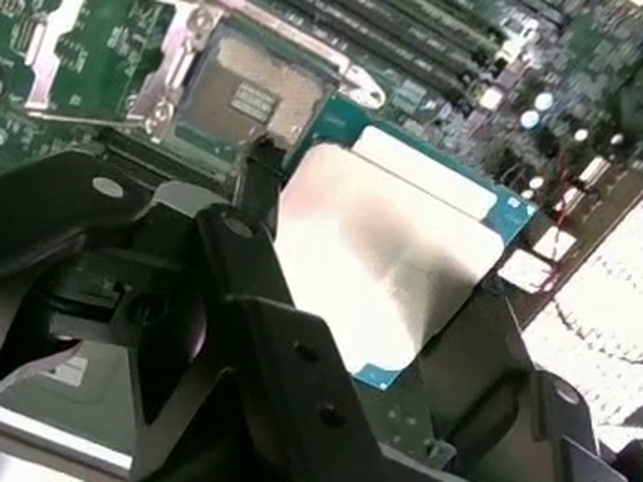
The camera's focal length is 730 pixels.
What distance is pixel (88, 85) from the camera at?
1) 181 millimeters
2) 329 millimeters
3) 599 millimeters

2

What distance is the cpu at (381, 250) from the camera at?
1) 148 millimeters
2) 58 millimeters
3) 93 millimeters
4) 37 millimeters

1

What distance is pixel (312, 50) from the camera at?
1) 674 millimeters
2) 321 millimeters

2

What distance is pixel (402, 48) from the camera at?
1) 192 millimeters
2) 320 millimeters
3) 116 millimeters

2

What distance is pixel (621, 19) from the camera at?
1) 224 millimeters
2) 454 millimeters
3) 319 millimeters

3

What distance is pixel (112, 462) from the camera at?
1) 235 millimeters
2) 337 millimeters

1

